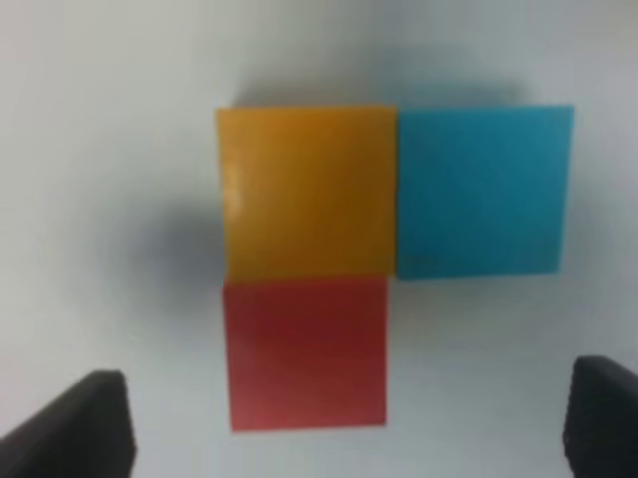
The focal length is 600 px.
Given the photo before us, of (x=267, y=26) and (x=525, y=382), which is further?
(x=525, y=382)

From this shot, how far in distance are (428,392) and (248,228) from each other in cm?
8.4

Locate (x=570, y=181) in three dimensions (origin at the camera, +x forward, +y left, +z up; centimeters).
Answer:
(16.7, -7.0, 1.7)

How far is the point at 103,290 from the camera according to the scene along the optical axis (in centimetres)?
17.4

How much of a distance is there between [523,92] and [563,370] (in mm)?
83

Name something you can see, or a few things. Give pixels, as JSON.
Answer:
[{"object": "blue cube", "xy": [485, 190]}, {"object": "red cube", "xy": [304, 353]}, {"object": "orange cube", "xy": [307, 192]}]

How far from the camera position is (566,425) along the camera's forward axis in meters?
0.120

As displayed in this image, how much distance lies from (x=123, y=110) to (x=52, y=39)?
24 mm

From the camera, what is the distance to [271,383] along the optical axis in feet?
0.441

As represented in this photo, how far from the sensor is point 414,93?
6.28 inches

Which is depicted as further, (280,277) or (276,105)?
(276,105)

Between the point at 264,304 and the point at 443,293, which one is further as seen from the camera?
the point at 443,293

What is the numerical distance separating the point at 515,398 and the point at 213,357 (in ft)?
0.301

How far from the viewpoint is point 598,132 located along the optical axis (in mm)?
164

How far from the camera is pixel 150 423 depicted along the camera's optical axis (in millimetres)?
182

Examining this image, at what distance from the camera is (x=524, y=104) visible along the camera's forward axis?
0.530 ft

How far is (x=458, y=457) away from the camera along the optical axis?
0.613ft

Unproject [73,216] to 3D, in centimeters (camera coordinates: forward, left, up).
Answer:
(16.8, 6.8, 0.7)
